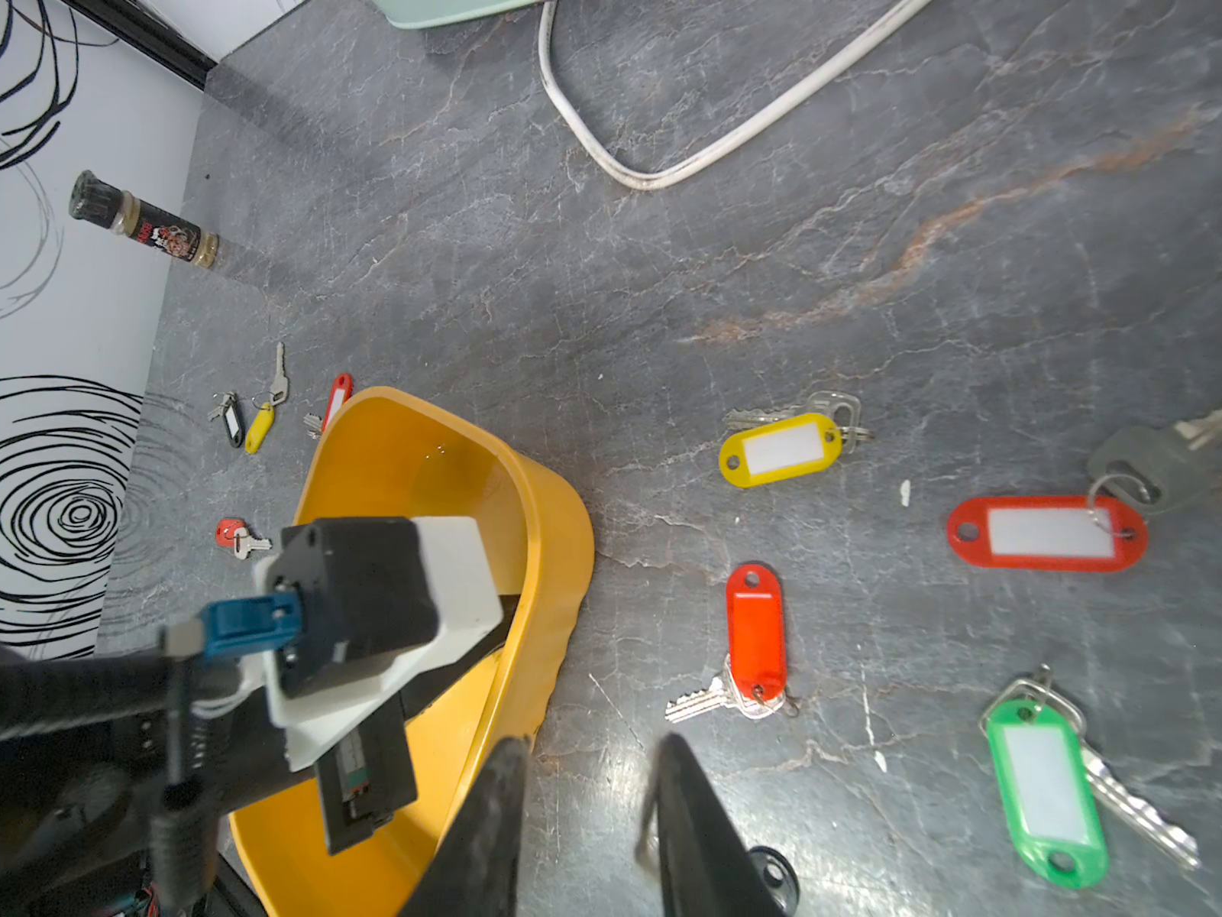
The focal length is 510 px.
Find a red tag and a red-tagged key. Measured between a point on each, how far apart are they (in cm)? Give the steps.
Red tag: at (1013, 533), depth ≈ 16.9 cm
Red-tagged key: at (754, 590), depth ≈ 21.1 cm
Offset across the image ≈ 7.8 cm
Depth offset = 21.1 - 16.9 = 4.2 cm
Total distance = √(offset across the image² + depth offset²) = √(7.8² + 4.2²) = 8.9 cm
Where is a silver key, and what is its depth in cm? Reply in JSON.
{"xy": [1151, 456], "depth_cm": 15.5}
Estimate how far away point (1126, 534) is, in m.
0.155
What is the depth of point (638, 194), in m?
0.268
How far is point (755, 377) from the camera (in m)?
0.224
